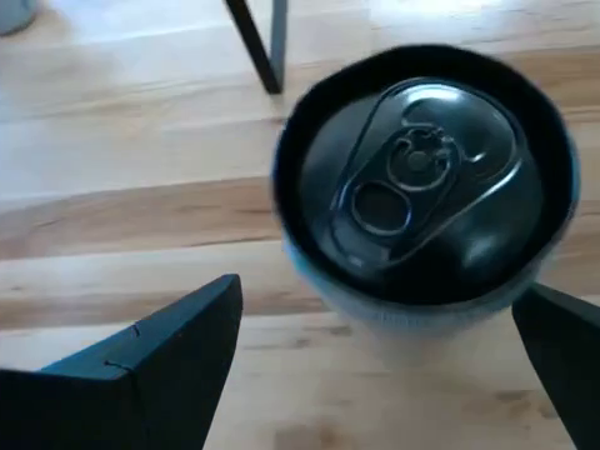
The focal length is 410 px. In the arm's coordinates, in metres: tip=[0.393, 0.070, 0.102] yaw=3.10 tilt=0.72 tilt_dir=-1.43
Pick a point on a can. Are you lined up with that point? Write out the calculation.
Can: pixel (423, 188)
Spot straight below the gripper: (388, 293)
Gap right in the picture ≈ 0.010 m
Gap up in the picture ≈ 0.021 m
Picture right, in the arm's axes = (cos(yaw), sin(yaw)) = (cos(3.10), sin(3.10)) = (-0.999, 0.042)
Picture up, in the arm's axes = (-sin(yaw), cos(yaw)) = (-0.042, -0.999)
Move = gap right * picture right + gap up * picture up = 0.010 * (-0.999, 0.042) + 0.021 * (-0.042, -0.999) = (-0.011, -0.021) m
Target = tip + move = (0.393, 0.070) + (-0.011, -0.021) = (0.382, 0.049) m
Length of the move = sqrt((-0.011)^2 + (-0.021)^2) = 0.024 m
Lined up (within 0.02 m)? 0.024 >= 0.02, so no
